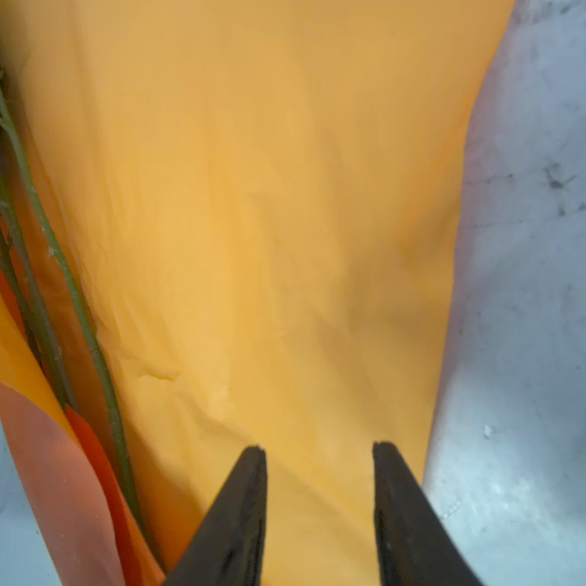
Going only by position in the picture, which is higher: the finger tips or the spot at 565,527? The finger tips are higher in the picture.
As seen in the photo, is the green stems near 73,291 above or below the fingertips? In the photo, the green stems near 73,291 is above the fingertips.
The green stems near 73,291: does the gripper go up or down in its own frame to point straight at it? The gripper should go down.
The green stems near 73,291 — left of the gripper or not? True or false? True.
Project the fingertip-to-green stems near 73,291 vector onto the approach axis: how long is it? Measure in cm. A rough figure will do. 15 cm from the fingertips.
